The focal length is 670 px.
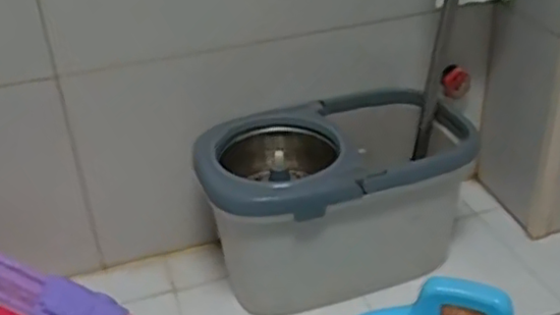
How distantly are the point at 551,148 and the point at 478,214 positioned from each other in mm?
200

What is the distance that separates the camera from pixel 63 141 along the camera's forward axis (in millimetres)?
1070

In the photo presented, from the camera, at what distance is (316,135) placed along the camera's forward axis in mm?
1067

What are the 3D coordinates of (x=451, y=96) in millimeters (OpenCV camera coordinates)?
(302, -107, 1187)

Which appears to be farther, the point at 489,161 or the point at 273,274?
the point at 489,161

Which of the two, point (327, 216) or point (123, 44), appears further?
point (123, 44)

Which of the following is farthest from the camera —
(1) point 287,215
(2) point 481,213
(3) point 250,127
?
(2) point 481,213

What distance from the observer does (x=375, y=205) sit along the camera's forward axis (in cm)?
98.8

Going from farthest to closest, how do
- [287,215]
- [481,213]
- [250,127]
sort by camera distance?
[481,213]
[250,127]
[287,215]

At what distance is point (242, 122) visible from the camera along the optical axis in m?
1.05

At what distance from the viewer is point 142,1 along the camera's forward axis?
131.8 cm

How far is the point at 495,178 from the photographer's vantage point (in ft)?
4.23

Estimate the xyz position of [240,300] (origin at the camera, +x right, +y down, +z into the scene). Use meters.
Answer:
(-0.065, 0.236, 1.109)

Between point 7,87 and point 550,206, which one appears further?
point 550,206

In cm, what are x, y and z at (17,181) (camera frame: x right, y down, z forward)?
(-42.6, 4.0, 109.3)

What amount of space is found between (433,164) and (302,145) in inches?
8.82

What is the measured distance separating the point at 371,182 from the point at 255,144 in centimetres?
26.4

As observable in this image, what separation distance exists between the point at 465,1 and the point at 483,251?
1.404 feet

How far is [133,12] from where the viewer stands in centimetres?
133.4

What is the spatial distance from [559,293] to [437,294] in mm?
506

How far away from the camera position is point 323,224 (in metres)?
0.98

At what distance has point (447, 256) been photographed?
117.5 cm

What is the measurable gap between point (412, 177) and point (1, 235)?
68.3cm
